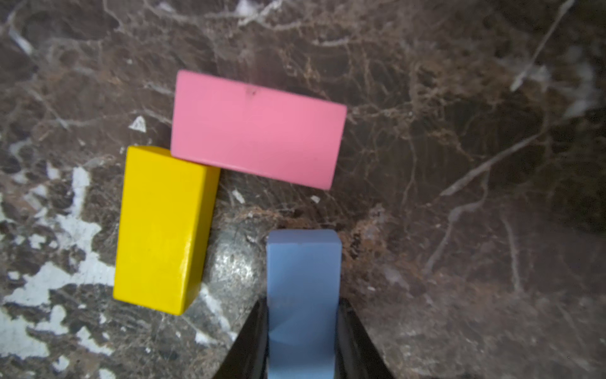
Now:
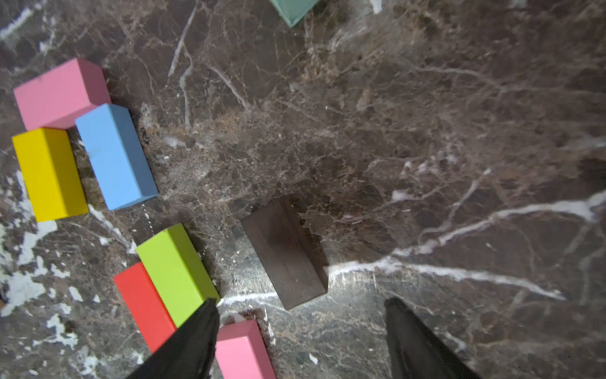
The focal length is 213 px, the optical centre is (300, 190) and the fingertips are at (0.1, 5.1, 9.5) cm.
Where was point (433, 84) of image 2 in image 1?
out of view
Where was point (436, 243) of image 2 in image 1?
out of view
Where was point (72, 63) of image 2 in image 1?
[332, 110]
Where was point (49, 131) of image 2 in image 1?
[209, 177]
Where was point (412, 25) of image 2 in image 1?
out of view
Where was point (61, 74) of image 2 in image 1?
[301, 108]
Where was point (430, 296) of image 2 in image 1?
out of view
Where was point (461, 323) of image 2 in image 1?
out of view
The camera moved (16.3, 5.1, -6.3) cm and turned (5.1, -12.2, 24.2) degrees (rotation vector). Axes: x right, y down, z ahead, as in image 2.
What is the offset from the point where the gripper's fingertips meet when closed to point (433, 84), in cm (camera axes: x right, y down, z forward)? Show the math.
Match in image 1: out of view, so can't triangulate
Estimated depth ≈ 11.5 cm
Right of the camera ≈ 7.2 cm
Down from the camera ≈ -5.4 cm
From the fingertips = (right, down, depth) - fingertips = (7.2, -5.4, 11.5) - (0.1, 5.1, 9.5) = (7.1, -10.5, 2.0) cm
Is that point where the fingertips would close? no
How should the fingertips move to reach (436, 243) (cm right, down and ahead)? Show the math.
Match in image 1: out of view, so can't triangulate
Estimated depth ≈ 12.4 cm
Right of the camera ≈ 7.9 cm
Down from the camera ≈ 2.9 cm
From the fingertips = (right, down, depth) - fingertips = (7.9, 2.9, 12.4) - (0.1, 5.1, 9.5) = (7.8, -2.2, 2.9) cm
Is that point where the fingertips would close? no
